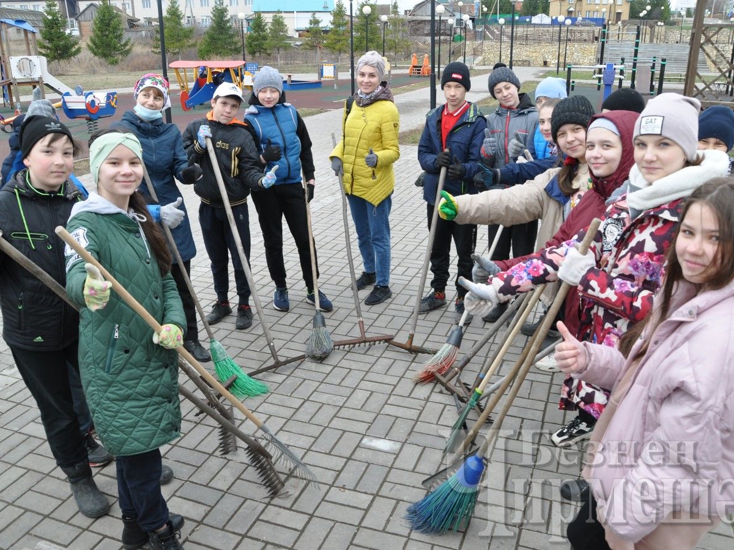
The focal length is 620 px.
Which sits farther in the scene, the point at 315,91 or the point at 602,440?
the point at 315,91

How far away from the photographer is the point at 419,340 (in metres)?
5.11

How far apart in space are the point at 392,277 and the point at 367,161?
1.46 meters

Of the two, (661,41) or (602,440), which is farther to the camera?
(661,41)

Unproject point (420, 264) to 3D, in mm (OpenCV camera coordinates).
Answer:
(588, -118, 6775)

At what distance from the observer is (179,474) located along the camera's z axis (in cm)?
359

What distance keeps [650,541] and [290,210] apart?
13.4 feet

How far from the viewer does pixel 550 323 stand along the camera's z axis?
8.46 ft

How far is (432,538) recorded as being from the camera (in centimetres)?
305

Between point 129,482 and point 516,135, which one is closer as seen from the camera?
point 129,482

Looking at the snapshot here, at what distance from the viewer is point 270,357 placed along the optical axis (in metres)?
4.89

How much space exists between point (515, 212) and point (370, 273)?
2.50m

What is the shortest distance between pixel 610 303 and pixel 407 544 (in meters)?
1.51

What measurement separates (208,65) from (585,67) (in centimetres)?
2823

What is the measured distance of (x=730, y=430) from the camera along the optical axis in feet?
5.81

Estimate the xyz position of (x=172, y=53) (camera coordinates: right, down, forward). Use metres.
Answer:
(-13.23, -15.07, 42.28)

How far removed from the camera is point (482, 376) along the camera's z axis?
422 cm

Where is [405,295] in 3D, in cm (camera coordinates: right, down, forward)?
(38, 20, 599)

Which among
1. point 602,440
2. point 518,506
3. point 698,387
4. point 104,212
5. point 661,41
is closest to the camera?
point 698,387

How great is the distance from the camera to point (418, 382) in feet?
14.6

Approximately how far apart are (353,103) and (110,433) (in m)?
3.81

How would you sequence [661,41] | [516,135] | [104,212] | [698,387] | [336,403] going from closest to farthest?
[698,387]
[104,212]
[336,403]
[516,135]
[661,41]

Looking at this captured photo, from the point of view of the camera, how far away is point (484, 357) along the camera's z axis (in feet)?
16.1
